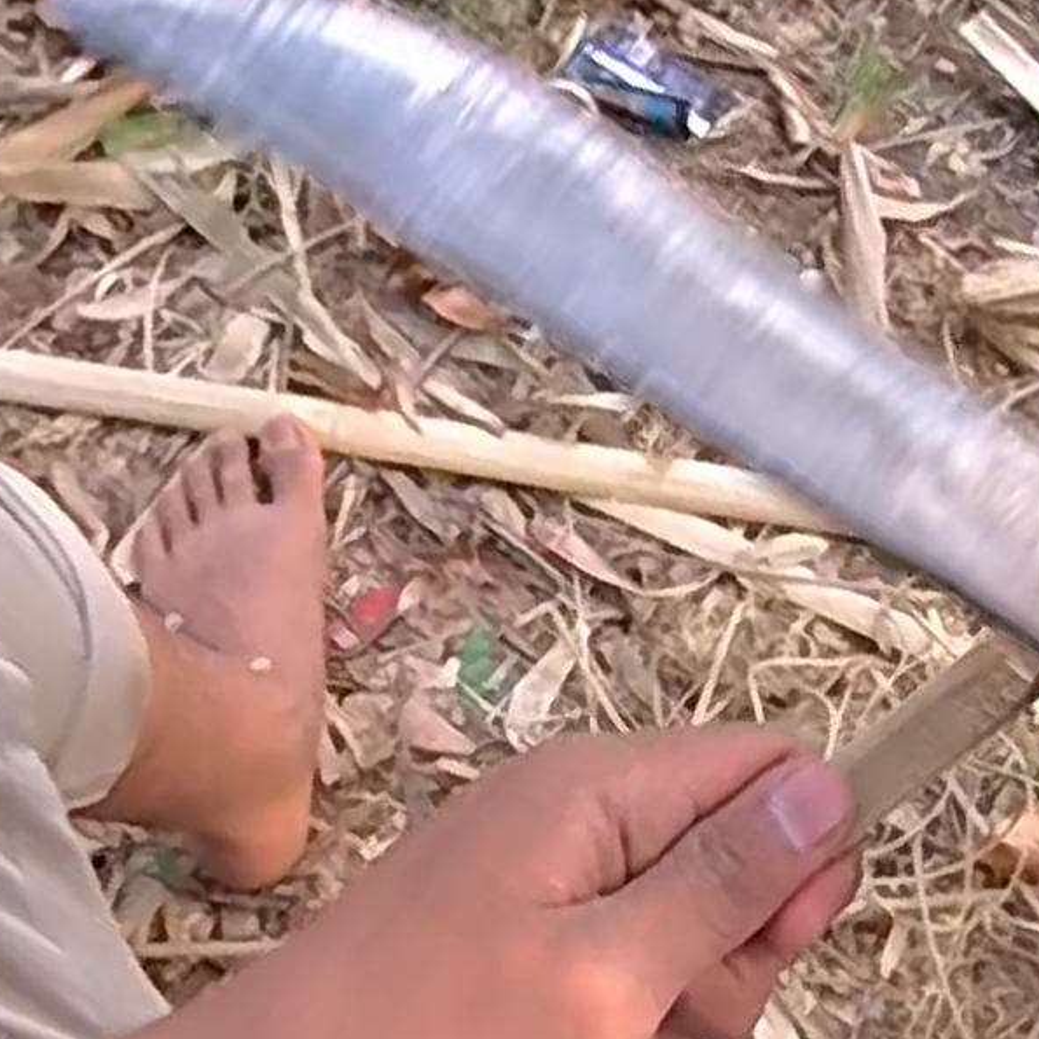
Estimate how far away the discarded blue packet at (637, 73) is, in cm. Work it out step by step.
Opposite edges: (579, 39), (718, 130)
Physical size ~ 10.7 cm
Size in the image = sqrt((718 - 579)**2 + (130 - 39)**2) = 166 px
Focal length ~ 1360 px
Distance = focal length * physical size / size in the image = 1360 * 10.7 / 166 = 87.7 cm
